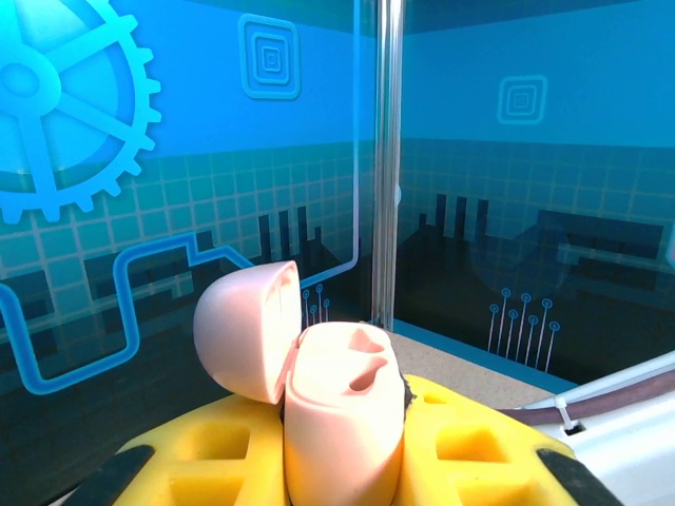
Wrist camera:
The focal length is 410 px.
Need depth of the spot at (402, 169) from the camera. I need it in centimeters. 86.2 cm
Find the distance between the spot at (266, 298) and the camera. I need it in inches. 2.7 in
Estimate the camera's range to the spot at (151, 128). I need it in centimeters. 51.7 cm
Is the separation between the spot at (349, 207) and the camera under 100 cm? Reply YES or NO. YES
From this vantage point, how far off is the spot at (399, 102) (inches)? 32.3 in
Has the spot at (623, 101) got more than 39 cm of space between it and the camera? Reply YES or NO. YES
